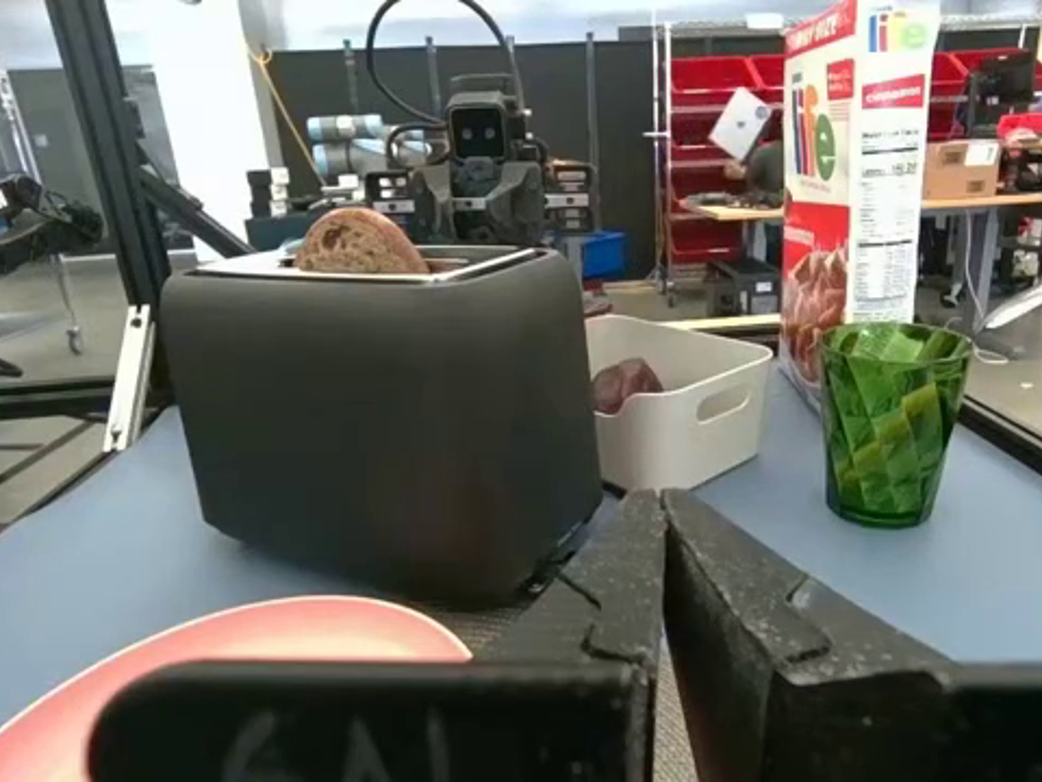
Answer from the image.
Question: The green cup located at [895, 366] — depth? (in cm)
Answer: It's about 38.8 cm away.

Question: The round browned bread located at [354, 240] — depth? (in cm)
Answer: It's about 35.5 cm away.

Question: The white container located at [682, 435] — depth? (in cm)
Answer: It's about 46.0 cm away.

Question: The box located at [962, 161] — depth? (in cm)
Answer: It's about 296.3 cm away.

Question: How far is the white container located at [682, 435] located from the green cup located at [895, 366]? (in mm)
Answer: The distance is about 138 mm.

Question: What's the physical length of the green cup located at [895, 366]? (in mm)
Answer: 130 mm or so.

